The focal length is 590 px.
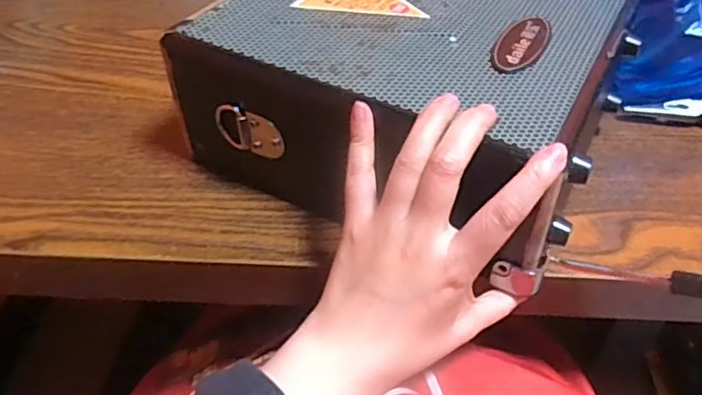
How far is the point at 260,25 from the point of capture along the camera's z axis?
0.348 meters

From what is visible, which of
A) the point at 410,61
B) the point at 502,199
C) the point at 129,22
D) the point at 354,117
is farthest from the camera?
the point at 129,22

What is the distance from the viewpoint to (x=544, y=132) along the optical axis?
276 mm

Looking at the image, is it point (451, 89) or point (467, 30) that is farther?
point (467, 30)

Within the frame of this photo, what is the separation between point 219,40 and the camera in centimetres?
33.4

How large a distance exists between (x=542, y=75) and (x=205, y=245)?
213mm

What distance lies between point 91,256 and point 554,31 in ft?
0.970

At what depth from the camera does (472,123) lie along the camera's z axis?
26.7cm

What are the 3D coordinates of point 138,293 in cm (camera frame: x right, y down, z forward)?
(-12.5, 5.6, 37.9)

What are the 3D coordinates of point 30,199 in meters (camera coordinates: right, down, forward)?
(-0.188, 0.000, 0.378)

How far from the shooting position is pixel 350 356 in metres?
0.278

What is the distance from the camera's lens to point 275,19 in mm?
354

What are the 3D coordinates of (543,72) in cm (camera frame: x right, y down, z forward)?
(10.6, -6.9, 31.4)

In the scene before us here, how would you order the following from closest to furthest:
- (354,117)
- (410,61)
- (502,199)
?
1. (502,199)
2. (354,117)
3. (410,61)

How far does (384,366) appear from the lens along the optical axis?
28.2 cm

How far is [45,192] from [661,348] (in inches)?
37.40

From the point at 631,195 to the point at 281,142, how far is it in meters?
0.232

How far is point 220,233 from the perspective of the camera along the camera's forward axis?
0.361 meters

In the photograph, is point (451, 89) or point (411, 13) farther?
point (411, 13)

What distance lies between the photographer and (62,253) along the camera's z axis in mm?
348

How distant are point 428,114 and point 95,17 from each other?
376 millimetres

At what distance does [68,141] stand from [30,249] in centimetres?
9.2
